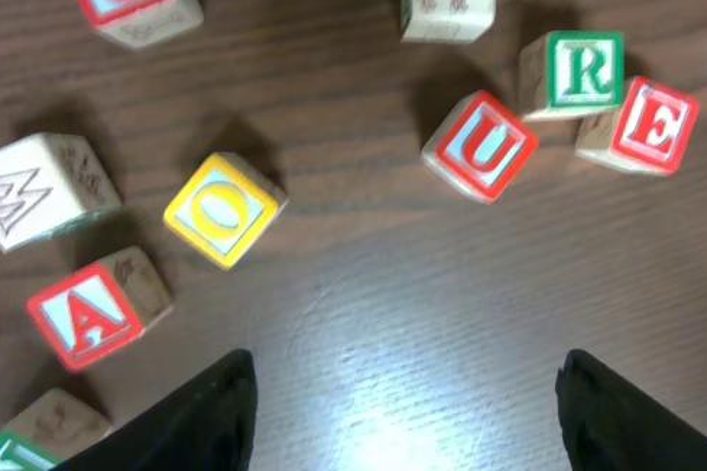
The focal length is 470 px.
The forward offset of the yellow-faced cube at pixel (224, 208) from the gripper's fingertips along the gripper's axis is 76 mm.
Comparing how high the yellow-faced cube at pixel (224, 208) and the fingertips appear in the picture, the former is higher.
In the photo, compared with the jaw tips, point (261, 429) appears lower.
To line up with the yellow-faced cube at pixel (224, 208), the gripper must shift left.
